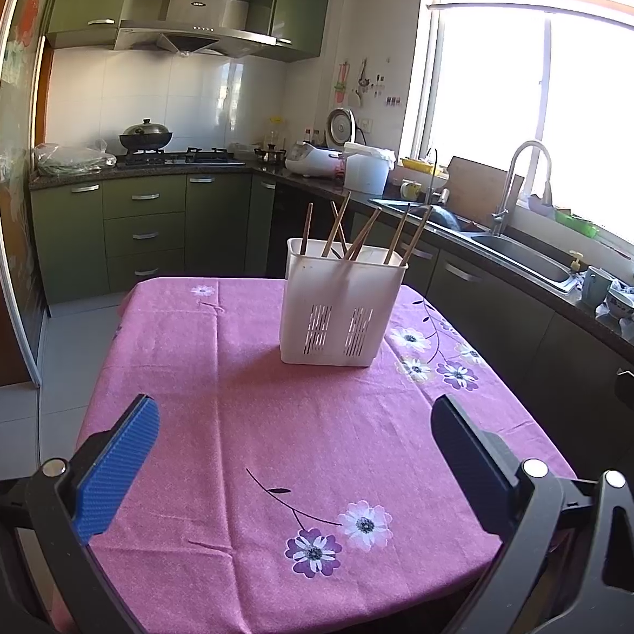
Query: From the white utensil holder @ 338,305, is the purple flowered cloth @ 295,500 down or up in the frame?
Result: down
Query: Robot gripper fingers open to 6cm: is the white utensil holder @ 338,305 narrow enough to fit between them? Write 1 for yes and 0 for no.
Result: 0
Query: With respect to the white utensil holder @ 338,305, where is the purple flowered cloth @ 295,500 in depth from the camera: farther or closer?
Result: closer
